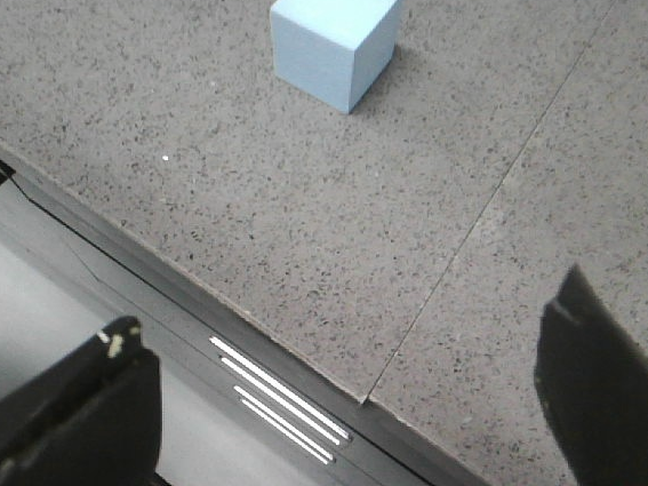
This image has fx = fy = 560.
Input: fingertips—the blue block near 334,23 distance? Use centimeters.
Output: 24.6
